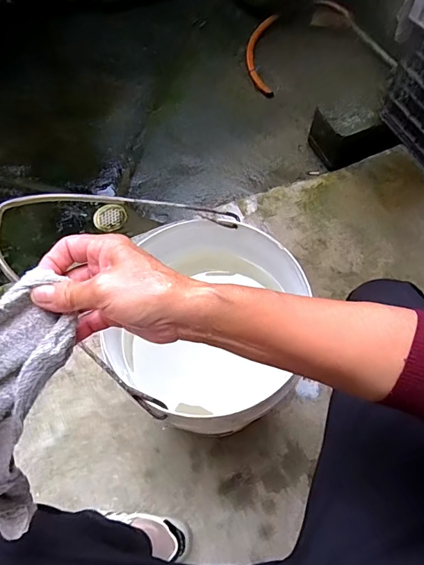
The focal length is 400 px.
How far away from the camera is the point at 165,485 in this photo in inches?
30.69

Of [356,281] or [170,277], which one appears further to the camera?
[356,281]

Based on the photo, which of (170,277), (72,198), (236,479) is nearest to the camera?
(170,277)

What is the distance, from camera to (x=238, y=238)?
64.2 cm

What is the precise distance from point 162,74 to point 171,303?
68.22 inches

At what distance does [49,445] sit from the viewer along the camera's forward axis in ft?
2.638

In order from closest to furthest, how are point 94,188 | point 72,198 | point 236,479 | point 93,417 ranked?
point 72,198, point 236,479, point 93,417, point 94,188

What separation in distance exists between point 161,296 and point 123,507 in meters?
0.666

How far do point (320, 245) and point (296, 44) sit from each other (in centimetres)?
115.1

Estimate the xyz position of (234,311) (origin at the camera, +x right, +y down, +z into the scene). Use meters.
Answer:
(0.015, 0.020, 0.266)

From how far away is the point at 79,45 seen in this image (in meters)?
1.803

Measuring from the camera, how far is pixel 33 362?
27.5cm

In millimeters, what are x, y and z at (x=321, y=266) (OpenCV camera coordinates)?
(277, -40, 1002)

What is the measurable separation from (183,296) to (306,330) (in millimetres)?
88

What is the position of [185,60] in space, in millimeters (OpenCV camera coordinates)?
(-114, -975, 1736)

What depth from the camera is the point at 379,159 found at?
3.770 ft

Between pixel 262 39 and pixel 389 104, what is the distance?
0.786 m

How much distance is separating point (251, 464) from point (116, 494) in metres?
0.271

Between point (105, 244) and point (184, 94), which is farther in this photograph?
point (184, 94)

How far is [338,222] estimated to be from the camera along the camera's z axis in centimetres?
105.7

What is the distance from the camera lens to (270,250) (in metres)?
0.618

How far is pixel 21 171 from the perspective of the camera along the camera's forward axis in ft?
4.867
